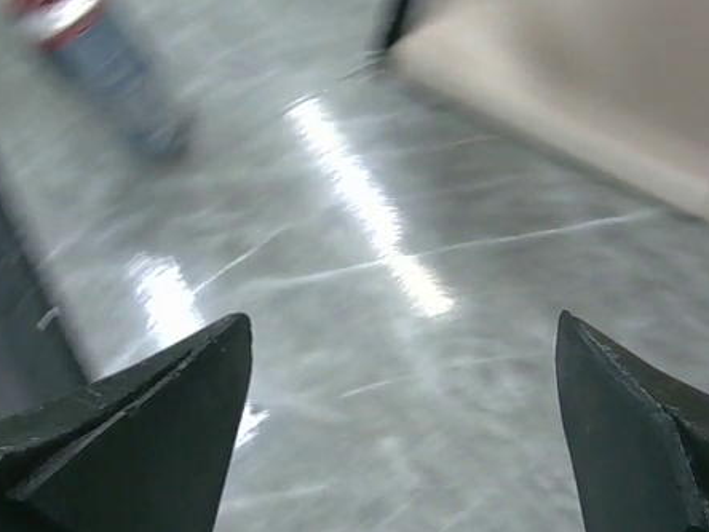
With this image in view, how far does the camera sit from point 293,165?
0.433 metres

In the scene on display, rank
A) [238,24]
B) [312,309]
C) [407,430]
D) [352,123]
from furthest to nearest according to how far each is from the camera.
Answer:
[238,24] → [352,123] → [312,309] → [407,430]

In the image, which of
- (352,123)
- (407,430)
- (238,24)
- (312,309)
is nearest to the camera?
(407,430)

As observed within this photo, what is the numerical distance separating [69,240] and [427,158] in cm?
24.3

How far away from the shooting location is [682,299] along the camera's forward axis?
1.223 feet

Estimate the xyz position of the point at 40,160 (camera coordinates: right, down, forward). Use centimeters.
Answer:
(-21.7, -7.3, 45.7)

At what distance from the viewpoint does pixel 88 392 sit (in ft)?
0.333

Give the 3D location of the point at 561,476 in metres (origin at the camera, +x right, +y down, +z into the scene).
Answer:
(0.118, 0.121, 0.351)

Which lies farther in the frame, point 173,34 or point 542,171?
point 173,34

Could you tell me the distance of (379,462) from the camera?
36.6cm

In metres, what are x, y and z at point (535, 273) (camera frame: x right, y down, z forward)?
(0.115, 0.005, 0.389)

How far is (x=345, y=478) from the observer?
366 mm

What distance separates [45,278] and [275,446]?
189 mm

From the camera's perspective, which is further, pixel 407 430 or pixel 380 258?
pixel 380 258

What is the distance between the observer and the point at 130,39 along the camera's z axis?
364 mm

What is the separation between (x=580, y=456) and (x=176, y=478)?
2.92 inches

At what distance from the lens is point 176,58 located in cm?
47.2

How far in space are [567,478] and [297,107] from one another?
30.0 centimetres

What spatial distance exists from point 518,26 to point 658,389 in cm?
38.0

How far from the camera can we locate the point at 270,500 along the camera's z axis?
367 millimetres

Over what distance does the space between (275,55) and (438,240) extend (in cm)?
18.7

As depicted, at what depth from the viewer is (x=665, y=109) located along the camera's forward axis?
0.387 metres
